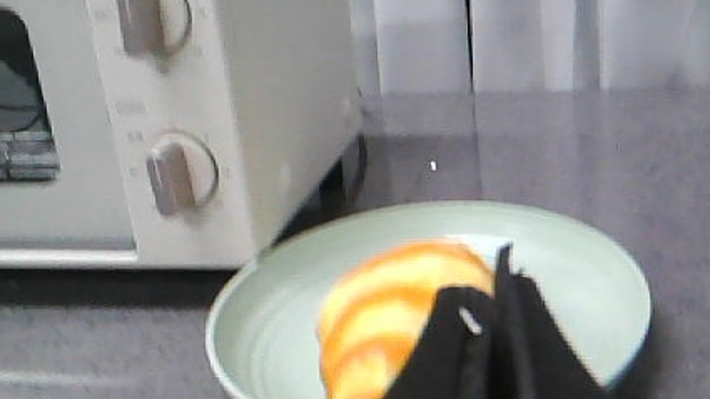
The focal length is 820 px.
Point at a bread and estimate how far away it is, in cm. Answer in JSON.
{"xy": [375, 311], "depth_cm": 30.2}
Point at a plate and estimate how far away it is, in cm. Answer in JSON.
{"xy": [595, 289], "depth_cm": 39.7}
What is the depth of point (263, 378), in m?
0.349
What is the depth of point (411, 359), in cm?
9.1
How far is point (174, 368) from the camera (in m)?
0.377
